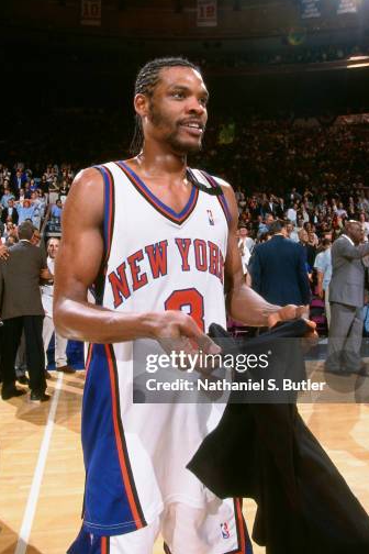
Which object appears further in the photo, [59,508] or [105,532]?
[59,508]

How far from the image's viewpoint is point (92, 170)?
1.43 meters

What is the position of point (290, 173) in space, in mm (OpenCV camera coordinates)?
(3216, -3152, 16385)

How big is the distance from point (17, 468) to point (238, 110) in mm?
18766

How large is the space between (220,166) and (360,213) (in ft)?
18.4

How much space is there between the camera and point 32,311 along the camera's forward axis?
537 cm

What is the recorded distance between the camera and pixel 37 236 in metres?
5.74

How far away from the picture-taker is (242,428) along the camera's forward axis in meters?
1.23

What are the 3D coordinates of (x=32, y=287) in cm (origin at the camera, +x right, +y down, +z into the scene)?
(-151, 10, 538)

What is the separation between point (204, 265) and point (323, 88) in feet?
65.8

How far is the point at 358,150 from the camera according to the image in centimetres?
1768

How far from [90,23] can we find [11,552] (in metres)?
18.6

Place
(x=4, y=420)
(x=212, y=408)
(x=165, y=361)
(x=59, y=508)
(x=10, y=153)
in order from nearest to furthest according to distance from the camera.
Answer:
(x=165, y=361) < (x=212, y=408) < (x=59, y=508) < (x=4, y=420) < (x=10, y=153)

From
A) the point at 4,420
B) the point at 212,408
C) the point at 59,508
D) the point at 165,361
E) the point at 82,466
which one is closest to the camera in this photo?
the point at 165,361

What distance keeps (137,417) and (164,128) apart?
2.49 feet

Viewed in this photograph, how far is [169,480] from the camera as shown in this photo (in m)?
1.42

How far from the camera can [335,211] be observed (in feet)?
41.7

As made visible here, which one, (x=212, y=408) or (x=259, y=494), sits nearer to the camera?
(x=259, y=494)

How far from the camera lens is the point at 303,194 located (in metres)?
15.3

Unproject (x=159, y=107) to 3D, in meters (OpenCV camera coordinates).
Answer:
(-0.07, -0.46, 1.45)

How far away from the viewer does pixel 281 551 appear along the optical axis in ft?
3.81

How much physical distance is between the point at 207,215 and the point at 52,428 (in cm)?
358

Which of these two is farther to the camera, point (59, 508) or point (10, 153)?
point (10, 153)
